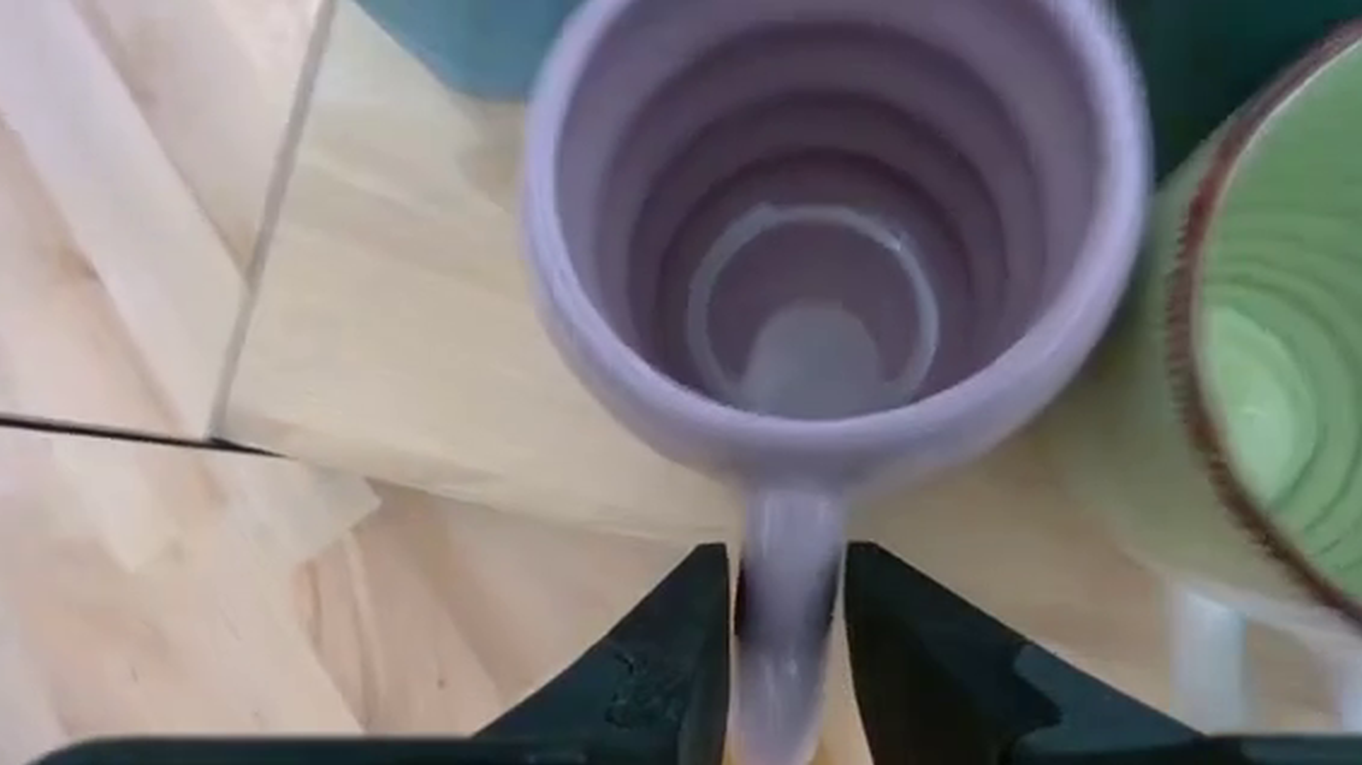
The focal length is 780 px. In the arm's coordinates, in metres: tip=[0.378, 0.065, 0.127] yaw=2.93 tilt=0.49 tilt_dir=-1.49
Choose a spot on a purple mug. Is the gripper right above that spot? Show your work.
Purple mug: at (836, 176)
Where the gripper would land: (798, 569)
Offset right in the picture ~ 0.006 m
Offset up in the picture ~ 0.067 m
Picture right, in the arm's axes = (cos(yaw), sin(yaw)) = (cos(2.93), sin(2.93)) = (-0.978, 0.210)
Picture up, in the arm's axes = (-sin(yaw), cos(yaw)) = (-0.210, -0.978)
Move = offset right * picture right + offset up * picture up = 0.006 * (-0.978, 0.210) + 0.067 * (-0.210, -0.978) = (-0.020, -0.064) m
New position = tip + move = (0.378, 0.065) + (-0.020, -0.064) = (0.358, 0.001) m
Length of the move = sqrt((-0.020)**2 + (-0.064)**2) = 0.067 m
Lined up (within 0.02 m)? 0.067 >= 0.02, so no
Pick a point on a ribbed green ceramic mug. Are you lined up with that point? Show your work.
Ribbed green ceramic mug: at (1221, 479)
Where the gripper would land: (798, 569)
Offset right in the picture ~ 0.054 m
Offset up in the picture ~ 0.012 m
Picture right, in the arm's axes = (cos(yaw), sin(yaw)) = (cos(2.93), sin(2.93)) = (-0.978, 0.210)
Picture up, in the arm's axes = (-sin(yaw), cos(yaw)) = (-0.210, -0.978)
Move = offset right * picture right + offset up * picture up = 0.054 * (-0.978, 0.210) + 0.012 * (-0.210, -0.978) = (-0.055, 0.000) m
New position = tip + move = (0.378, 0.065) + (-0.055, 0.000) = (0.323, 0.065) m
Length of the move = sqrt((-0.055)**2 + 0.000**2) = 0.055 m
Lined up (within 0.02 m)? 0.055 >= 0.02, so no
